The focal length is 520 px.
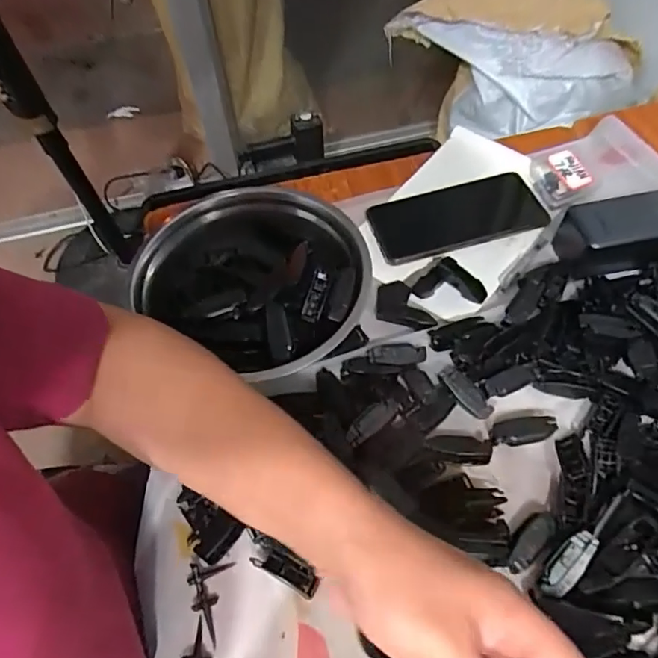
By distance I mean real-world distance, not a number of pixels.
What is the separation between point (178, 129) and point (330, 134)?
43.8 centimetres

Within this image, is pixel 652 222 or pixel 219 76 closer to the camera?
pixel 652 222

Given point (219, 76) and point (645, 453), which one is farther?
point (219, 76)

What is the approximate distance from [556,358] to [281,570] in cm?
26.3

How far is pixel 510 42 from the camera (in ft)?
3.35

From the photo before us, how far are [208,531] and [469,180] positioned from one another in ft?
1.37

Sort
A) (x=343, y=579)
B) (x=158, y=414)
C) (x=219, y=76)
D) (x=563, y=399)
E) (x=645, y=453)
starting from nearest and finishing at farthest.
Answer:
1. (x=343, y=579)
2. (x=158, y=414)
3. (x=645, y=453)
4. (x=563, y=399)
5. (x=219, y=76)

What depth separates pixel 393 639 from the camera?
20.8cm

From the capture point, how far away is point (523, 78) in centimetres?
102.0

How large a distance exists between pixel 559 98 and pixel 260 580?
104.4cm

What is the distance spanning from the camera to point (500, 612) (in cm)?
21.2

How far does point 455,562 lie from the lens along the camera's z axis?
22.1cm

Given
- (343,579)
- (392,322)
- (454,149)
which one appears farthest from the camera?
(454,149)

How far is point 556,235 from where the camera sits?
496 mm

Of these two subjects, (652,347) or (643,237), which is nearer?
(652,347)

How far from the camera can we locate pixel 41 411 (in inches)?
11.75

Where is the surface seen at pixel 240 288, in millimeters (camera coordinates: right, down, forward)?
(-76, -35, 442)

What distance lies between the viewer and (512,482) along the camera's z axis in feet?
1.29

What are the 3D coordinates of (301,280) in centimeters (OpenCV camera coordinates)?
(-2.4, -4.1, 43.8)

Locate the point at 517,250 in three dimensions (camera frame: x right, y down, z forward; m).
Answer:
(0.180, -0.075, 0.502)

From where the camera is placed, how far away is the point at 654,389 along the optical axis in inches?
15.99

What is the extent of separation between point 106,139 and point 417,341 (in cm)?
154.8

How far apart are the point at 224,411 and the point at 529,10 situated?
42.99 inches
